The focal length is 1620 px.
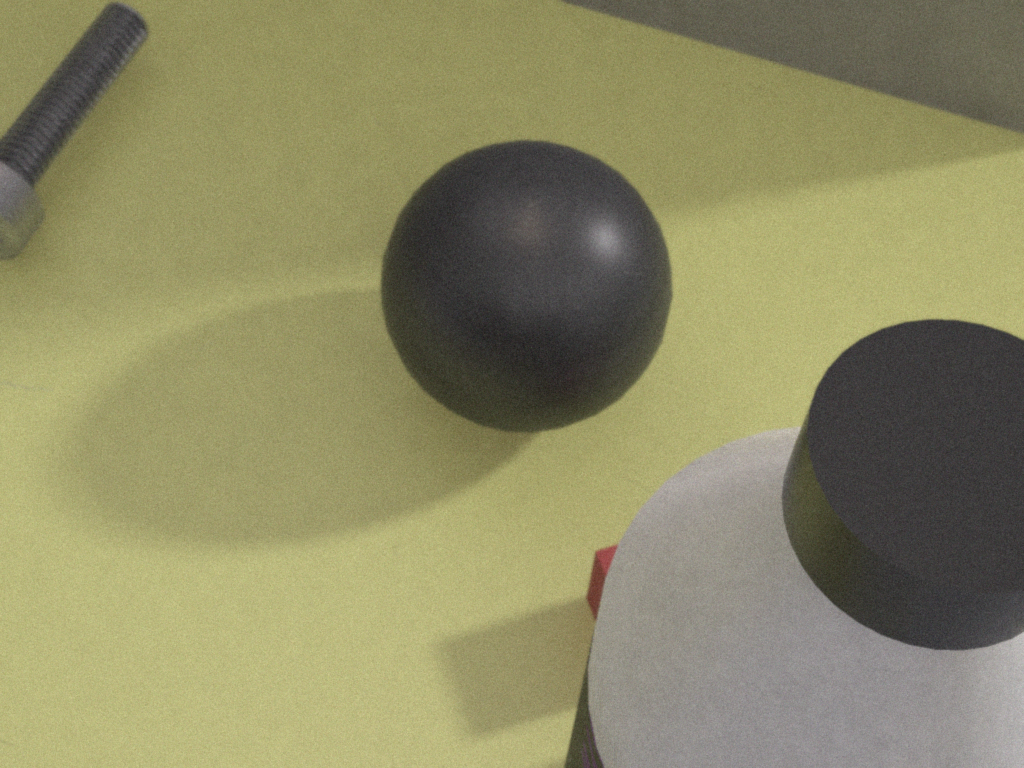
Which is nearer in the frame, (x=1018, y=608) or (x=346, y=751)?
(x=1018, y=608)

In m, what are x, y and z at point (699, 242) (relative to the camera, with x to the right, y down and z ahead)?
(0.042, -0.031, 0.359)

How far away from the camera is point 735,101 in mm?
382

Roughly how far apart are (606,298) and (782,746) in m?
0.132

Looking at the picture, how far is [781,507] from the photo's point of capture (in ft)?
0.556

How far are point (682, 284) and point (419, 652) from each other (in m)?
0.103

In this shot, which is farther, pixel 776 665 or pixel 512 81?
pixel 512 81

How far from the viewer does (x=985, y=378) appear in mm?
158

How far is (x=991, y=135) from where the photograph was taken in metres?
0.380

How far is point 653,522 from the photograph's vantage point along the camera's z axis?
0.194m

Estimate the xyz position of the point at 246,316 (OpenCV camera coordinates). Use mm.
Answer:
(-56, -14, 342)

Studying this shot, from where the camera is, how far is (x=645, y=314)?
0.976ft

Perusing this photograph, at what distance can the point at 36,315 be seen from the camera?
34.0 centimetres

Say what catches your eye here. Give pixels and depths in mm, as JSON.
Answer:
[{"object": "bolt", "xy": [61, 118], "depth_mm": 349}]

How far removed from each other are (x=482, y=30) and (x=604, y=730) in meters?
0.235

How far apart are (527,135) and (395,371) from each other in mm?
71

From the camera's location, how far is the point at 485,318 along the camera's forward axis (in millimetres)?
288

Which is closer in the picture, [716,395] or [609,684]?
[609,684]
